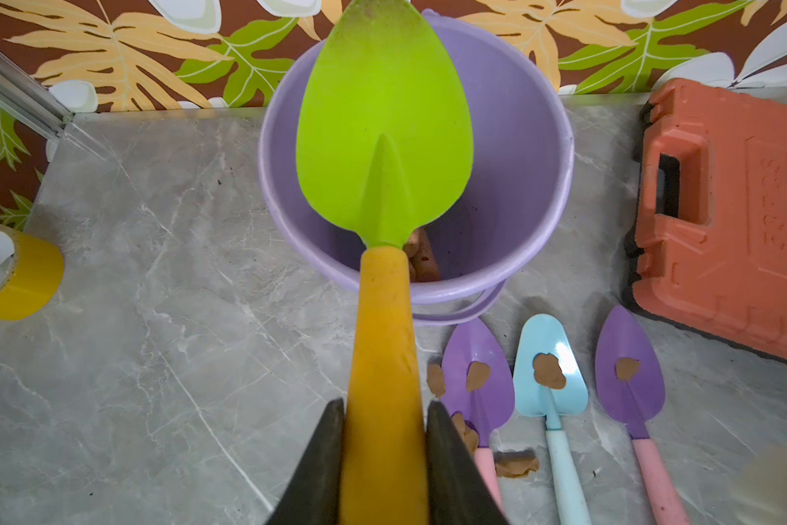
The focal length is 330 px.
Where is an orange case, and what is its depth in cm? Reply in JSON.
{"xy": [746, 222], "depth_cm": 31.9}
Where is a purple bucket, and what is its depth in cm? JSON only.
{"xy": [519, 176], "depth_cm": 24.7}
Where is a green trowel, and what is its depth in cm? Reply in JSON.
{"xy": [384, 115], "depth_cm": 13.2}
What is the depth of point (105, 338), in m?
0.353
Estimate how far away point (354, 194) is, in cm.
13.0
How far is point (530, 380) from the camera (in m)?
0.323
